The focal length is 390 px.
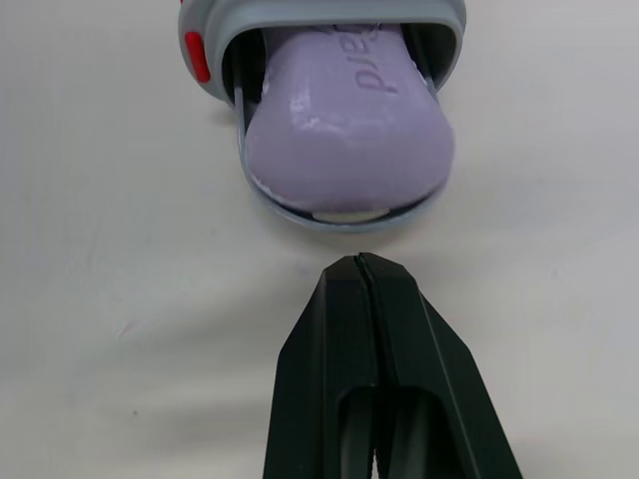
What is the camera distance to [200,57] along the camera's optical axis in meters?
0.105

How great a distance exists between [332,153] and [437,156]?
2.7cm

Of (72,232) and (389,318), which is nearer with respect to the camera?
(389,318)

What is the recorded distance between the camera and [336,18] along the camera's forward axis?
96 mm

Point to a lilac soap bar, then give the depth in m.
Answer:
[348, 130], 0.089 m

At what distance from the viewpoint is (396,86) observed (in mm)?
93

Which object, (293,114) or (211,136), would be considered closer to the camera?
(293,114)

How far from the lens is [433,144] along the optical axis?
0.095 m

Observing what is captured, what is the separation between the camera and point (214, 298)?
112 mm

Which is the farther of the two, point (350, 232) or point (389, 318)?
point (350, 232)

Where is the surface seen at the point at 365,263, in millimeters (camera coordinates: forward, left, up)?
(87, -10, -5)

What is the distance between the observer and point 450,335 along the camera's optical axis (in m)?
0.067

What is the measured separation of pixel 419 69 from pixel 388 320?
83 millimetres

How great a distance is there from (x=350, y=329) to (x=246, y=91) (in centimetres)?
7.4

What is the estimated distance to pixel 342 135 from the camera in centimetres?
8.9

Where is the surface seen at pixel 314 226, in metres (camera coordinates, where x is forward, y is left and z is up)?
(0.101, 0.002, 0.004)

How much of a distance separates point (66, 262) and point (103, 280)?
0.012 m

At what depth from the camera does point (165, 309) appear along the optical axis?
111 mm
